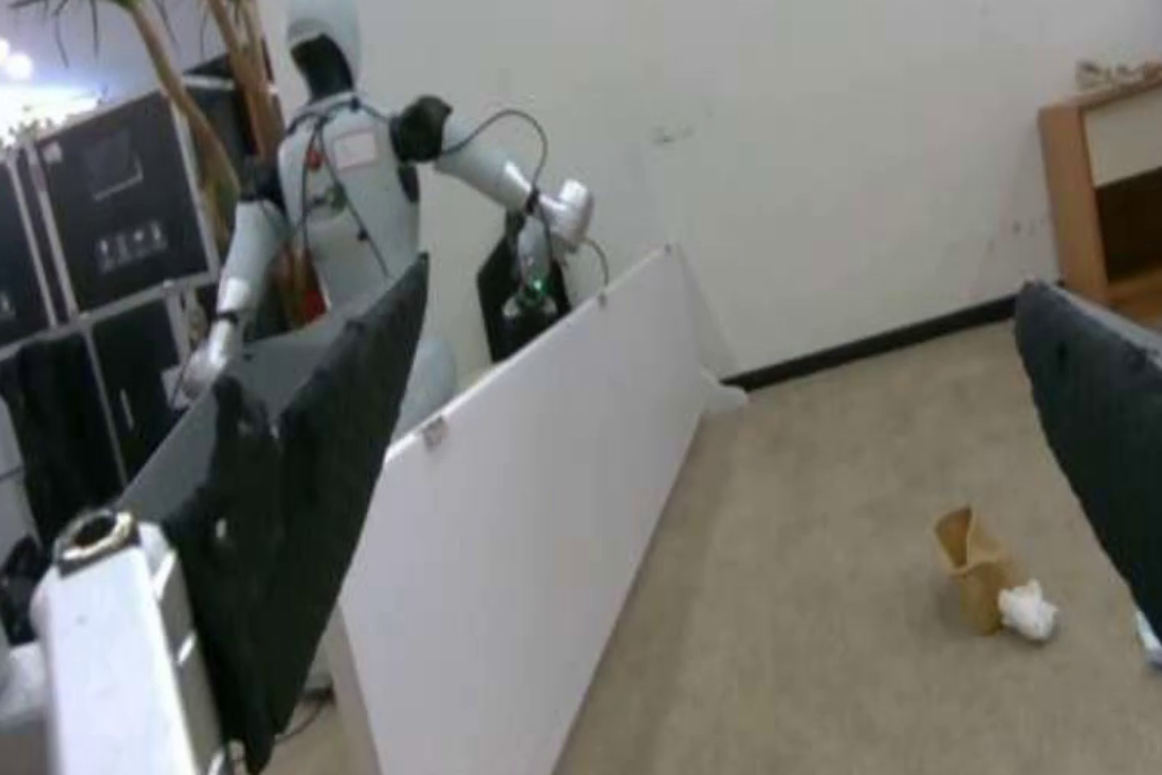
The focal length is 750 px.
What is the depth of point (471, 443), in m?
0.92
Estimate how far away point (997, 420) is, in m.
1.59
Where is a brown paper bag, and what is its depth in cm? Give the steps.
Position in the image: (980, 567)
Opposite edges: (960, 508), (1001, 621)
Span in pixels = √((1001 − 960)² + (621 − 508)²) = 120 px
Real span ≈ 15.9 cm
Depth = focal length × real span / span in pixels = 750 × 15.9 / 120 = 99.4 cm
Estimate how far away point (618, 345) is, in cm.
155.5
